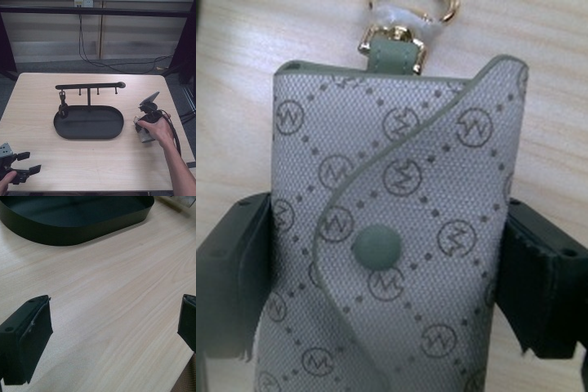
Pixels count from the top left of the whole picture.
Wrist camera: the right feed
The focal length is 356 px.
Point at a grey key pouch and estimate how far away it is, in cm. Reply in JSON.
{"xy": [389, 237], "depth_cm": 7.8}
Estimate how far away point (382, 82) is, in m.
0.075
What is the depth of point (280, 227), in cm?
8.5
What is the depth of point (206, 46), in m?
0.124
